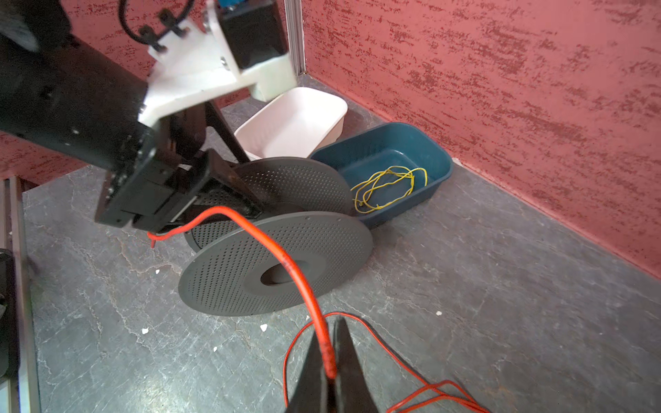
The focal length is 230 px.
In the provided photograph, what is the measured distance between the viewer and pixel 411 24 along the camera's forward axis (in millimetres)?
455

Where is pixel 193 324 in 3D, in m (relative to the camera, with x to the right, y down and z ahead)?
(-0.181, 0.158, 0.317)

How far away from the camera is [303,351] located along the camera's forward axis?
297mm

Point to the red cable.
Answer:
[288,265]

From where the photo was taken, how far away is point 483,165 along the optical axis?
48.6 centimetres

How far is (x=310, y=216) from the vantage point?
0.176 metres

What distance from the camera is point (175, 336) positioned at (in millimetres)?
309

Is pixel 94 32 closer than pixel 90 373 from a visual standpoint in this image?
No

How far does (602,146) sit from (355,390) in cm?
49.7

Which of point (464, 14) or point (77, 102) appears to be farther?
point (464, 14)

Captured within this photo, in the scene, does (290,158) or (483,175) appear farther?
(483,175)

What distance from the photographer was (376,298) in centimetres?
33.6

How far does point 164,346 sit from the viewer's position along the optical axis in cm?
30.1

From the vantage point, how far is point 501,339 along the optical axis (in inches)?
11.99

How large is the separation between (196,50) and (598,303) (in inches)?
21.36

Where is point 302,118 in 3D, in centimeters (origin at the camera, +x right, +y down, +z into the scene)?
(-6.2, -19.3, 58.7)

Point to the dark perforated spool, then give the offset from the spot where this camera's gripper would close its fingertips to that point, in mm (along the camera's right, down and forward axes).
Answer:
(232, 283), offset (-82, 18, 111)

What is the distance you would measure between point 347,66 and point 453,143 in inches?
13.36

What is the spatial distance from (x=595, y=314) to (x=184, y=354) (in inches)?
21.87
